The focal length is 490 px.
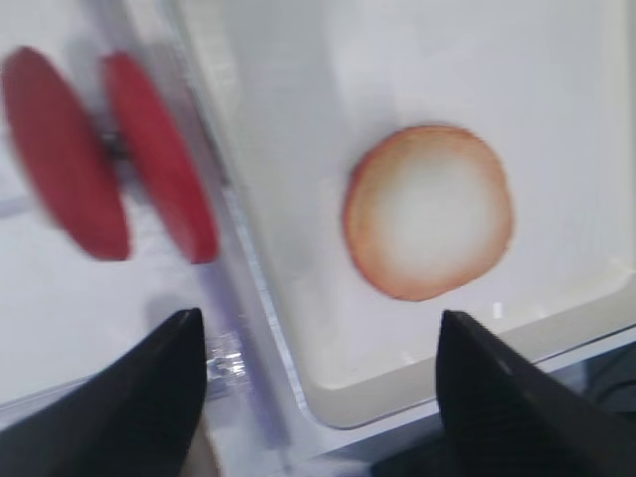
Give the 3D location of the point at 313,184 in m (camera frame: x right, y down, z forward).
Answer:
(-0.003, -0.017, 0.258)

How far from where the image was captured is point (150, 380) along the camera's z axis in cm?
8.5

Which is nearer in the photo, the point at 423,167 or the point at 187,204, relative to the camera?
the point at 187,204

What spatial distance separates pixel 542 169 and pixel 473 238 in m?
0.056

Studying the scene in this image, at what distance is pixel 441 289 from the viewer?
0.290 m

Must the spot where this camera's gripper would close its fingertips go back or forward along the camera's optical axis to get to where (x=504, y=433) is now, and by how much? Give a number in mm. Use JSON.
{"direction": "back", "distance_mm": 38}

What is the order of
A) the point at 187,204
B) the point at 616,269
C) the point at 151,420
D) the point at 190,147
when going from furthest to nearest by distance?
the point at 616,269, the point at 190,147, the point at 187,204, the point at 151,420

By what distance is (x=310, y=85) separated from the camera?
0.243m

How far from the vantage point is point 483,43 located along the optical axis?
256mm

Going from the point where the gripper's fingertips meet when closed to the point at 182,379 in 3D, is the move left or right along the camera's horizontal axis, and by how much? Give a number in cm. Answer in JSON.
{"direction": "left", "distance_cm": 2.9}

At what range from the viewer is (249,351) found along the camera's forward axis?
0.908 feet

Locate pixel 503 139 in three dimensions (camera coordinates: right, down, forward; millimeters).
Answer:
(104, -43, 276)

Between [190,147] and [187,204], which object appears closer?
[187,204]

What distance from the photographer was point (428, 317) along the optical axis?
29.9 cm

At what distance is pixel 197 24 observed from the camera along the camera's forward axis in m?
0.224

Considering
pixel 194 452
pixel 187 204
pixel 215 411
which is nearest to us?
pixel 187 204

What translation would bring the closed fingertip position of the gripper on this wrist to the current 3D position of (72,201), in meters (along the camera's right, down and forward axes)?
(-0.082, -0.033, 0.041)

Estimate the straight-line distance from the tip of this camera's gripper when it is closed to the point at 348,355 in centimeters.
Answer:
18.4

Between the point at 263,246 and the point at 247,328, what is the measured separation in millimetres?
49

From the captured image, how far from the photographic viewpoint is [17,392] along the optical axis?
0.837 ft

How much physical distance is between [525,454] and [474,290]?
0.235 m

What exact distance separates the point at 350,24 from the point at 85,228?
15.3 cm

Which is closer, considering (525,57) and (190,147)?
(190,147)

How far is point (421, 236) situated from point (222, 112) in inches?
5.14

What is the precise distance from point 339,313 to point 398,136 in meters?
0.107

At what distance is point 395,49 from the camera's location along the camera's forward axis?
9.71 inches

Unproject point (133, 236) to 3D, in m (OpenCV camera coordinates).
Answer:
(-0.092, 0.010, 0.243)
